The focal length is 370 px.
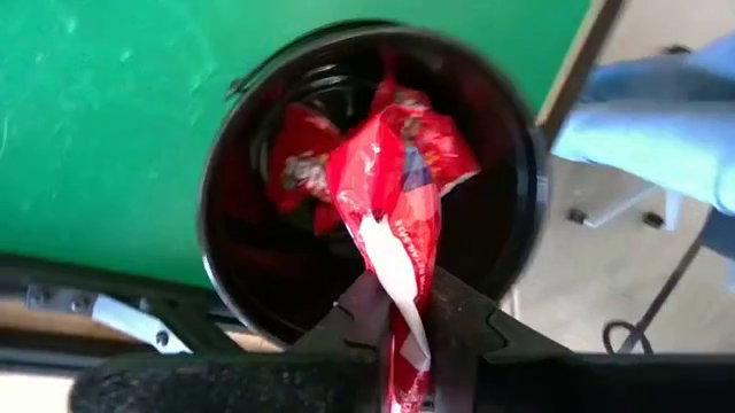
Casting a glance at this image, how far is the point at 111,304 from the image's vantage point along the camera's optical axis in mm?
226

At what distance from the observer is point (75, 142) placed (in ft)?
0.705

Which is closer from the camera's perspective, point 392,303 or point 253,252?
point 392,303

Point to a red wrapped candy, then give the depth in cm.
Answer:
(395,188), 8.1 cm

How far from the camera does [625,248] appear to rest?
152.9 cm

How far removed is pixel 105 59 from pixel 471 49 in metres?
0.199

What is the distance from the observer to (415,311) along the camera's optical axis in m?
0.081

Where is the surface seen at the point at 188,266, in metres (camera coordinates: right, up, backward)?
(-0.128, -0.040, -0.260)

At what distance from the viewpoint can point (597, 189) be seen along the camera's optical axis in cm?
137.0

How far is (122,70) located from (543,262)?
1.516m

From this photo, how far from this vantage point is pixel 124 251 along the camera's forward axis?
245 millimetres

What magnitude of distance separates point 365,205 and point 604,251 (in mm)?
1729

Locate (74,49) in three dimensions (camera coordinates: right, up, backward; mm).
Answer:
(-161, 87, -199)

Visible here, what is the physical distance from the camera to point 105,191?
0.749 feet

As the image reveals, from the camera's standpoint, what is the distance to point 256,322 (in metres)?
0.156

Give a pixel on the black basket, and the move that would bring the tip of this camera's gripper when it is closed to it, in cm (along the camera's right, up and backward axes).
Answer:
[230,286], offset (-6.7, -1.2, -4.0)

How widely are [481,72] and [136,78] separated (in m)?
0.191

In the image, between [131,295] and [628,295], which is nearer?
[131,295]

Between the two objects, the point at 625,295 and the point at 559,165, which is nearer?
the point at 559,165
